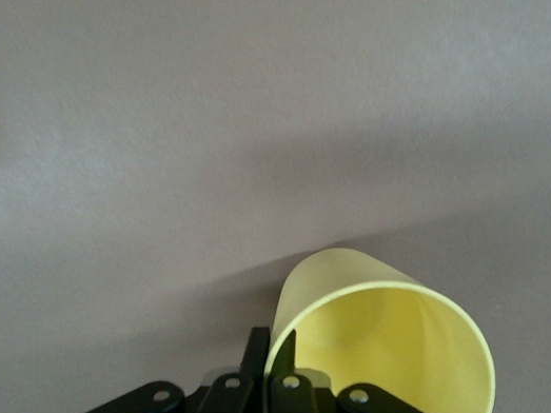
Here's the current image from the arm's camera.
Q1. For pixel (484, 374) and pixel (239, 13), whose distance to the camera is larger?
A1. pixel (239, 13)

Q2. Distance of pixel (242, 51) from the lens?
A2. 0.199 metres

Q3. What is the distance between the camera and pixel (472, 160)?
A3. 0.210 metres

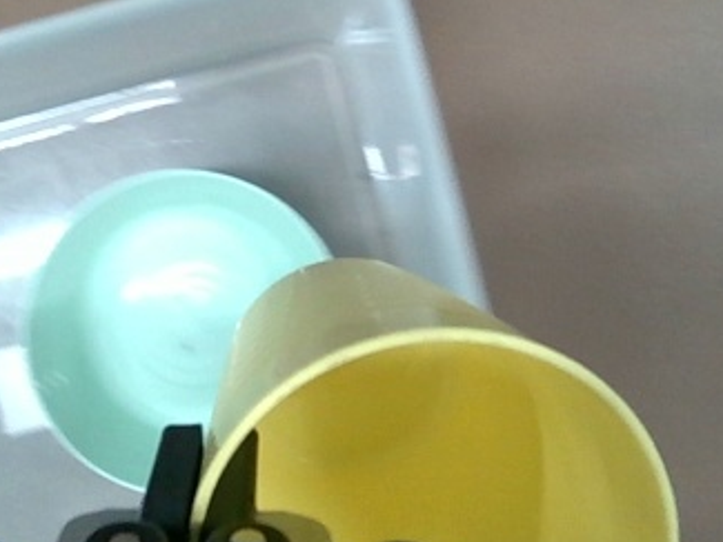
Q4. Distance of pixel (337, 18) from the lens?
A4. 0.320 metres

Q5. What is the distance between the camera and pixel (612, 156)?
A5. 0.372 metres

